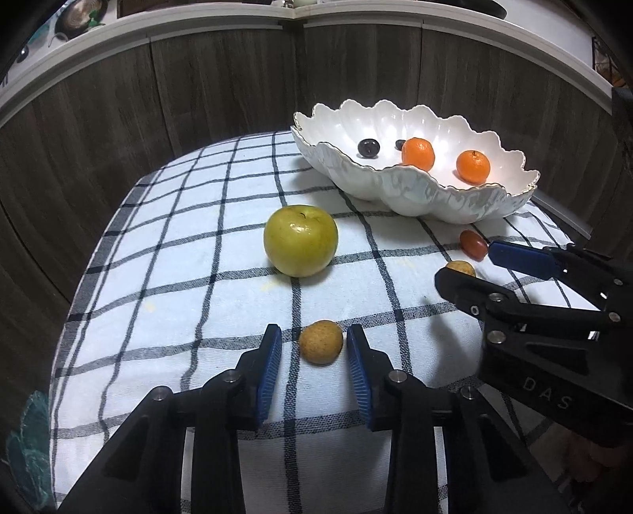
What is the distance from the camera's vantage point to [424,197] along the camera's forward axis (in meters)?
0.149

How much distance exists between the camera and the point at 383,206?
0.221 m

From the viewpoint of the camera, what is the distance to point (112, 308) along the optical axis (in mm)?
143

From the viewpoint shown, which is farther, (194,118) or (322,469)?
(194,118)

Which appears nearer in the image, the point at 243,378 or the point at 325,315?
the point at 243,378

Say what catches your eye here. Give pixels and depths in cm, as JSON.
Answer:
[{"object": "small tan fruit", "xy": [321, 342], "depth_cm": 11.4}, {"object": "checked cloth", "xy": [178, 277], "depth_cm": 16.5}, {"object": "green apple", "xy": [301, 240], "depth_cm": 13.8}]

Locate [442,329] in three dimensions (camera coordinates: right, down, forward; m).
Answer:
(0.080, 0.038, 0.131)

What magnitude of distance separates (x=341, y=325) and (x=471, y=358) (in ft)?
0.276

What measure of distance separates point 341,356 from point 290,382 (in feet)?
0.101

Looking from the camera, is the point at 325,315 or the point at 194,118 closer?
the point at 325,315

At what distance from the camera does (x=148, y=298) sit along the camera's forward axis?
0.151m

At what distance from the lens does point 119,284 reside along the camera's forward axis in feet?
0.523

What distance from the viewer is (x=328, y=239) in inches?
5.69

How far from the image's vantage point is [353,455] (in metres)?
0.087

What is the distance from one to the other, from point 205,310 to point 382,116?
358mm

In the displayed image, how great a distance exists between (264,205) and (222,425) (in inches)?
7.99

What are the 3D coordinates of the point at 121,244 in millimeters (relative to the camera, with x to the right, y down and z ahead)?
(-197, -25, 193)

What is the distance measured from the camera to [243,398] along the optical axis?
7.1 centimetres
